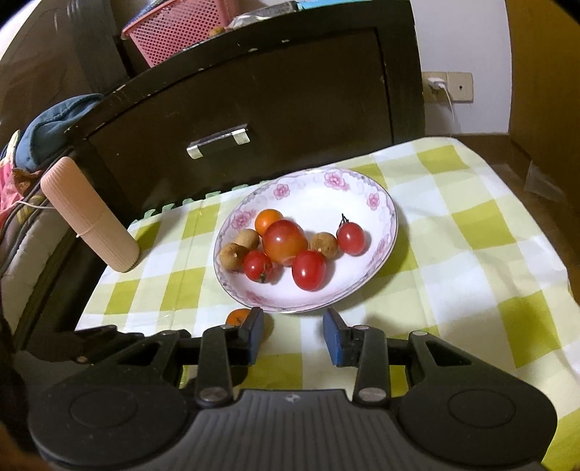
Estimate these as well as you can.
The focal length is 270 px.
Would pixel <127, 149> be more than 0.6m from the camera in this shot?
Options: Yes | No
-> No
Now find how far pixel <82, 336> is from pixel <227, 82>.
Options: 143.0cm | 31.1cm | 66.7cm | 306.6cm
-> 31.1cm
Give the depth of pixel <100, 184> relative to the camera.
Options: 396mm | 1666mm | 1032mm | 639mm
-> 396mm
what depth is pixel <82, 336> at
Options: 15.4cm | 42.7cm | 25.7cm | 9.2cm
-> 15.4cm
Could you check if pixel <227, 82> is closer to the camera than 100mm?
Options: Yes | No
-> No
